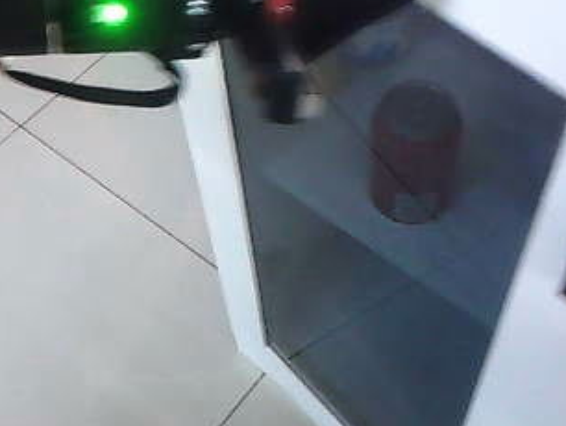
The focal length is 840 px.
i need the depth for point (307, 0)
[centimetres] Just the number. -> 31
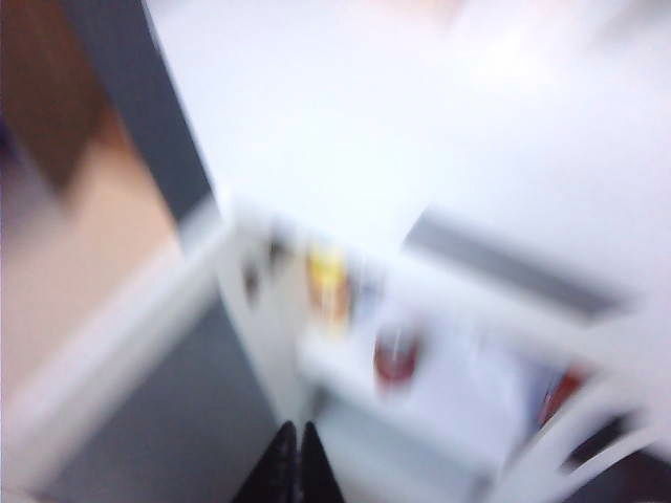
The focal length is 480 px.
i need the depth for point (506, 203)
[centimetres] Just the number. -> 28
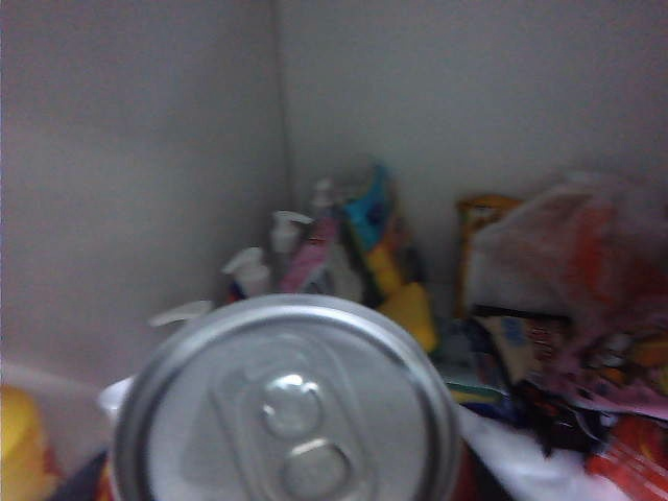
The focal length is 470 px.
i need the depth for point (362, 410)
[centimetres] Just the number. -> 9
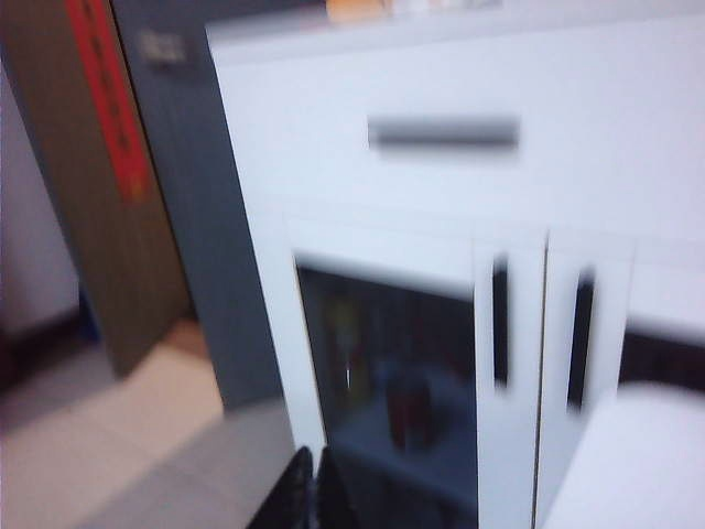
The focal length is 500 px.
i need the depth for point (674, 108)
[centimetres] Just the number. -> 36
